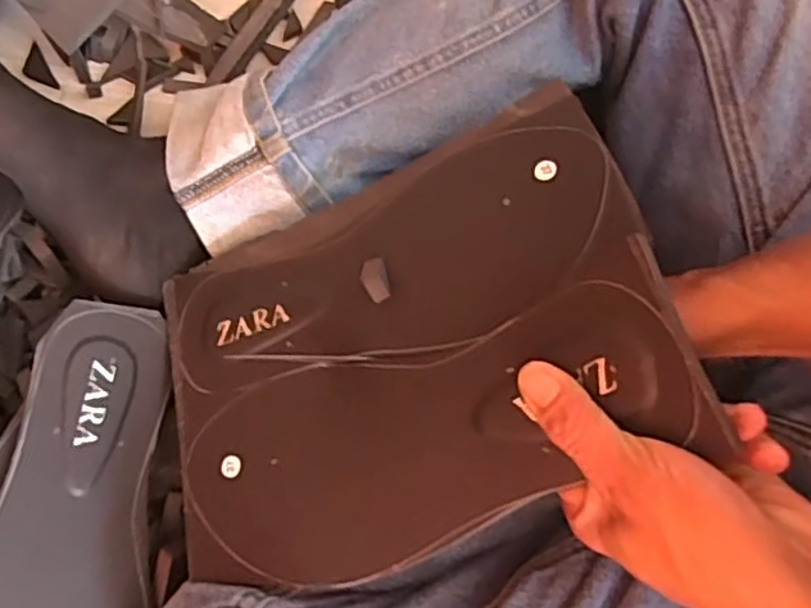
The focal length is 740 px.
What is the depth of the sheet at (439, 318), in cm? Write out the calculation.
Edges: (187, 576), (698, 356)
Physical span ≈ 26.6 cm
Apparent span = √((698 - 187)² + (576 - 356)²) = 556 px
Distance = focal length × physical span / apparent span = 740 × 26.6 / 556 = 35.4 cm
